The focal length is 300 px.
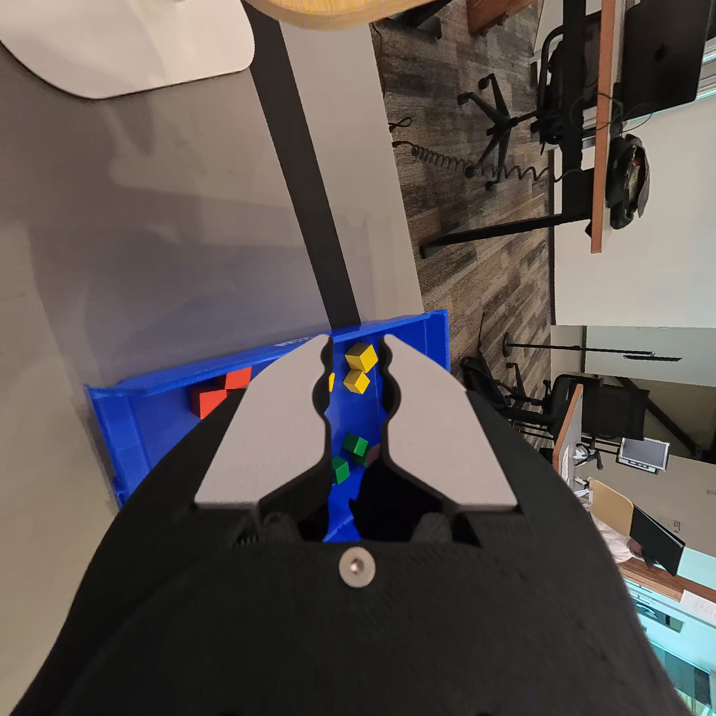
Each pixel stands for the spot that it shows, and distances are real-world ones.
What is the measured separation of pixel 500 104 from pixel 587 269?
2.59 meters

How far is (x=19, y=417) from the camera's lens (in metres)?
0.17

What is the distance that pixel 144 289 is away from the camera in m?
0.21

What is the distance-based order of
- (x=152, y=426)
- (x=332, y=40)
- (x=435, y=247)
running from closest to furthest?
(x=152, y=426) < (x=332, y=40) < (x=435, y=247)

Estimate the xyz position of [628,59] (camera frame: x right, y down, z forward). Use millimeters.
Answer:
(920, -1017, 1022)

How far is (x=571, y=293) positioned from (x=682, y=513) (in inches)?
172.10

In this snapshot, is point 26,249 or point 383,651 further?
point 26,249

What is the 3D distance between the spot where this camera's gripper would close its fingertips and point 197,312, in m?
0.16

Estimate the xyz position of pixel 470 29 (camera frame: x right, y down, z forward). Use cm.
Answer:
(70.4, -205.8, 188.1)

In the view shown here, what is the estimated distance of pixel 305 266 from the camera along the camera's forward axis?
12.15 inches

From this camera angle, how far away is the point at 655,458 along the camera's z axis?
2.63 metres

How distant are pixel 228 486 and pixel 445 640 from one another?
0.05 m

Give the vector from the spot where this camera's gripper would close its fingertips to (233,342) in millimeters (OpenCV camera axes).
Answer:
(-108, -5, 117)

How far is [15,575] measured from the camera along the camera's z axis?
0.586 feet

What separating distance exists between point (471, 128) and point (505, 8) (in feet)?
1.83

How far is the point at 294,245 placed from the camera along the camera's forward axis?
29.7 centimetres

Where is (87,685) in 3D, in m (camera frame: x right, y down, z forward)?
(-0.034, 0.041, 0.038)

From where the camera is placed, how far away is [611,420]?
2624mm

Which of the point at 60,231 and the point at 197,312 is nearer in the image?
the point at 60,231

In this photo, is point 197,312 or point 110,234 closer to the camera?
point 110,234

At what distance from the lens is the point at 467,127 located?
6.560 feet

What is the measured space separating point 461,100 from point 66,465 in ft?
8.13

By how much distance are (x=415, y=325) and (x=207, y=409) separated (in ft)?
0.75

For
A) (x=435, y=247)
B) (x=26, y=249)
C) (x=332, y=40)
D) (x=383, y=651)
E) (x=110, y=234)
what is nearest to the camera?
(x=383, y=651)

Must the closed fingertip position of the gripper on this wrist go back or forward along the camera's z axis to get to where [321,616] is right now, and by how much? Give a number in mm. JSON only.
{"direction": "back", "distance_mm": 100}

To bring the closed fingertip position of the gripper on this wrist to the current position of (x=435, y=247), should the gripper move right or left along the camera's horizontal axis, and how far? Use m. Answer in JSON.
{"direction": "right", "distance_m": 0.464}

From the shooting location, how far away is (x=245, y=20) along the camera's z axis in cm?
24.1
